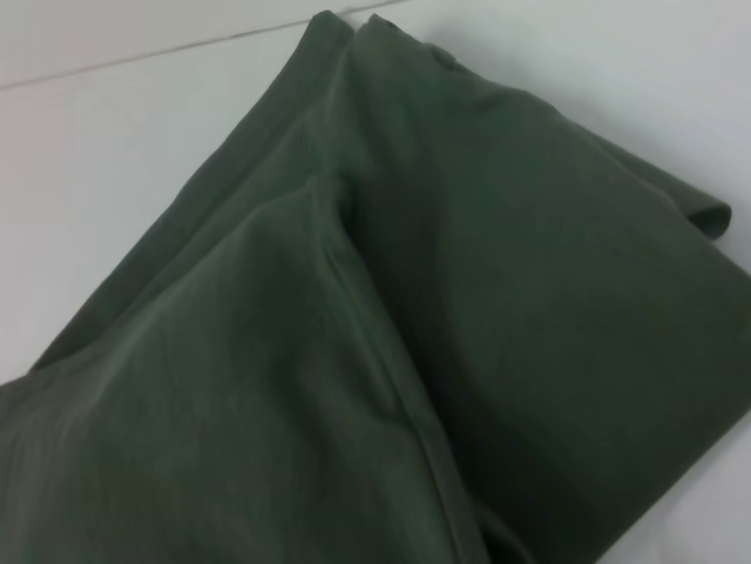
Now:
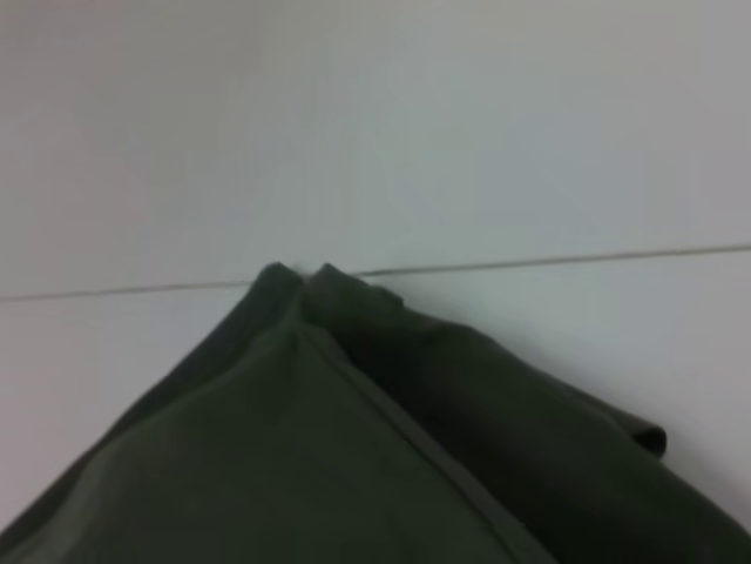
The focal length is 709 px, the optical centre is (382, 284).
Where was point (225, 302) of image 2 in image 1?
[290, 48]
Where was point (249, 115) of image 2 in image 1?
out of view
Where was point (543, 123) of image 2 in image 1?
out of view
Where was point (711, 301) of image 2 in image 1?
out of view
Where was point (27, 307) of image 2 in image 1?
[89, 80]
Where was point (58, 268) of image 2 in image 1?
[108, 35]
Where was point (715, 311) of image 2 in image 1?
out of view
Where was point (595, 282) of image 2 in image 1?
out of view
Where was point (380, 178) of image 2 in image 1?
out of view
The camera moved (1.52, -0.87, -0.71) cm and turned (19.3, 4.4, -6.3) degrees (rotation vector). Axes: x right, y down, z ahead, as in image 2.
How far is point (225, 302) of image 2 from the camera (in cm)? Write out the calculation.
Same point in image 1: (290, 48)
Lens distortion: small
With the camera's turn undone = (290, 48) rotated by (-19.3, -4.4, 6.3) degrees = (253, 282)
Disparity in x = 253 - 225 = 28 px
Pixels from centre = 253 - 382 = -129 px
Depth = (focal length * move right - pixels from centre * move ahead) / disparity = (709 * 1.52 - (-129) * (-0.71)) / 28 = (1077.68 - 91.59) / 28 = 986.09 / 28 = 35.2 cm
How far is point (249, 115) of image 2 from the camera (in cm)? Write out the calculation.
Same point in image 1: out of view, so can't triangulate
Estimated depth: about 45.6 cm
